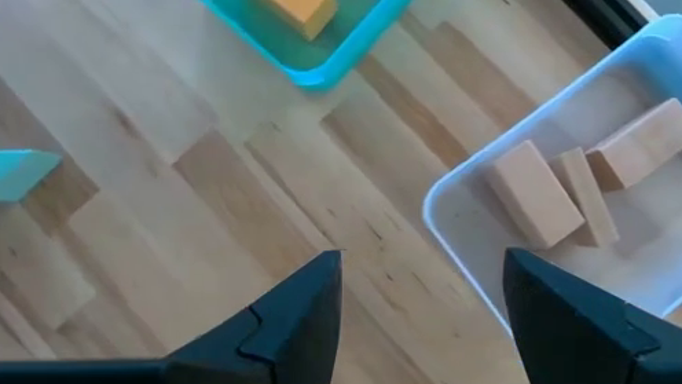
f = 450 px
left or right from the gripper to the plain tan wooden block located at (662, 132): right
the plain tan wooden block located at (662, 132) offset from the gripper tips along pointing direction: 17 centimeters
